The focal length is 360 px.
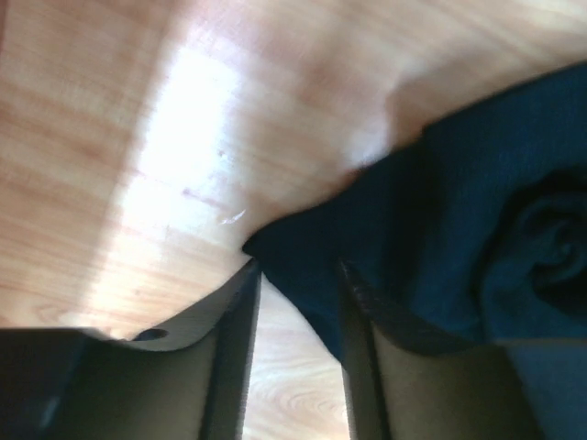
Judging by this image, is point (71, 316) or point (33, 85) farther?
point (71, 316)

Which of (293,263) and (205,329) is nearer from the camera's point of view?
(205,329)

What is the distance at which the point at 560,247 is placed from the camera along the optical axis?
5.38 inches

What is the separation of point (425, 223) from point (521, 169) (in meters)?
0.04

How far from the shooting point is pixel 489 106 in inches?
4.85

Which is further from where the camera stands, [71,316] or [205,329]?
[71,316]

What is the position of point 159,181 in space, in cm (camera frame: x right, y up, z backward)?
(-5.3, 1.6, -13.4)

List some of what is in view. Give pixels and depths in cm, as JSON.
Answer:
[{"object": "black cloth", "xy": [459, 230], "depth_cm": 13.4}]

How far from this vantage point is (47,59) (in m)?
0.12

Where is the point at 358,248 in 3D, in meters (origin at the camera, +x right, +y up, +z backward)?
(0.023, -0.011, -0.144)

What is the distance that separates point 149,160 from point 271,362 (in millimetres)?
110

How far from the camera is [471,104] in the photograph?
126 millimetres

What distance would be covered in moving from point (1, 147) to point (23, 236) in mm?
36

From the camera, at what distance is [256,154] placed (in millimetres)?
132

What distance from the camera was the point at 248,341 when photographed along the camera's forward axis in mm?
118

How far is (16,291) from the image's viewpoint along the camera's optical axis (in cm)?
15.3

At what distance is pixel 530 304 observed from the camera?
14.8 cm

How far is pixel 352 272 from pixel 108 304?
0.11 metres
